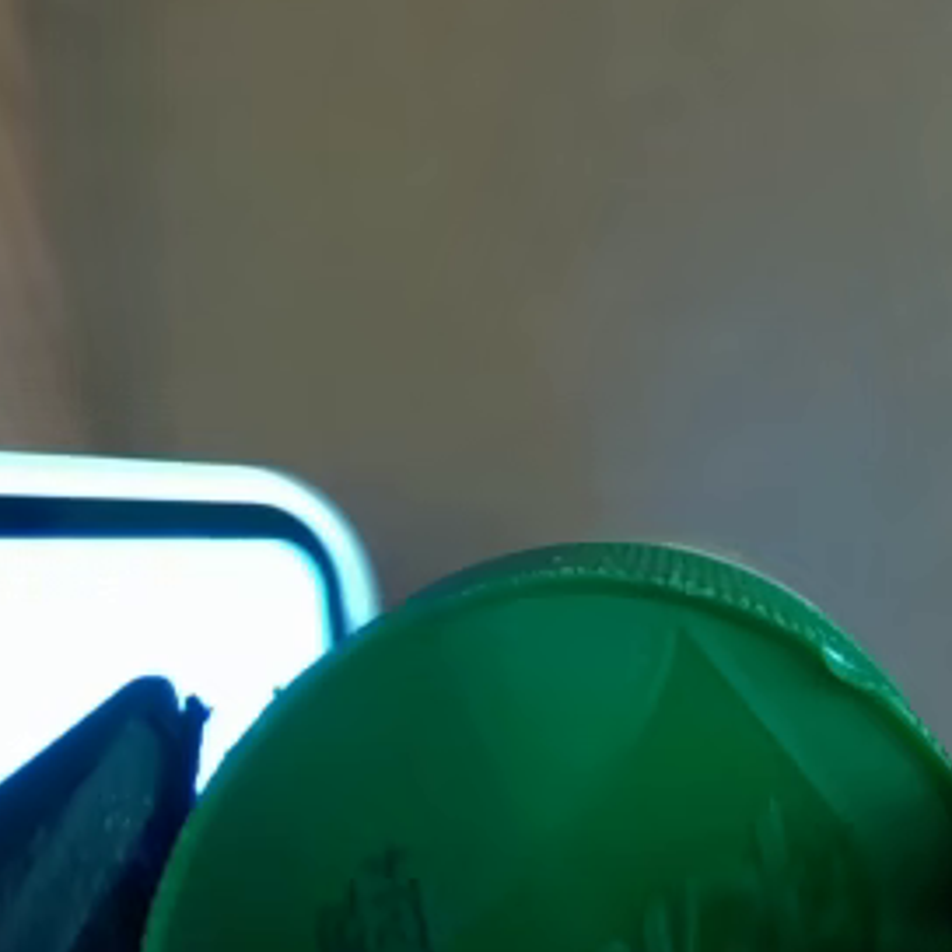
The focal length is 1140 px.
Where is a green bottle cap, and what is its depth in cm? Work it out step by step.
Location: (603, 768)
Endpoints: (232, 752), (943, 752)
Size in the image = 943 - 232 = 711 px
Real size ≈ 4.9 cm
Depth = focal length * real size / size in the image = 1140 * 4.9 / 711 = 7.9 cm
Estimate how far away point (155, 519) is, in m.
0.173
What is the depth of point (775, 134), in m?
0.238
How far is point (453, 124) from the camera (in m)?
0.268
